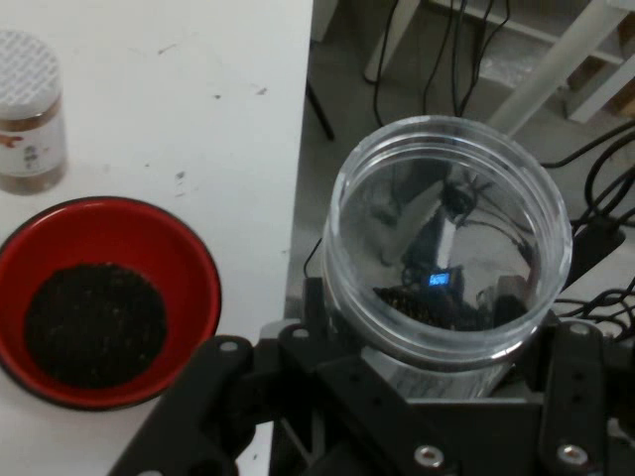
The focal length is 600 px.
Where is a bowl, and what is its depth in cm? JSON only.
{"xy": [199, 269], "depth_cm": 44.7}
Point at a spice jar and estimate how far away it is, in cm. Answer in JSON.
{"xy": [30, 130], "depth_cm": 41.5}
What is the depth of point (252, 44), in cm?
63.0
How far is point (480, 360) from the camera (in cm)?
15.2
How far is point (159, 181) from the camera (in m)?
0.527
